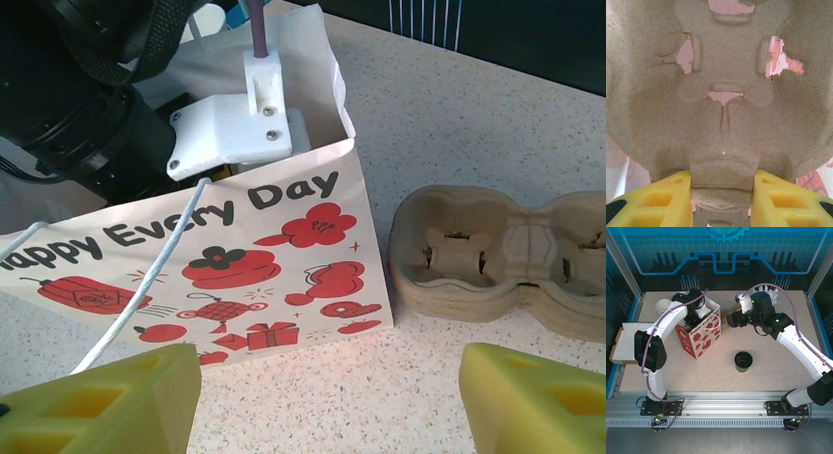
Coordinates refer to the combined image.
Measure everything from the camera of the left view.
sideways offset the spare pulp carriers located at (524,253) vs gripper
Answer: 5.9 inches right
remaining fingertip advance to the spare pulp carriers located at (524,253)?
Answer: About 7.3 inches
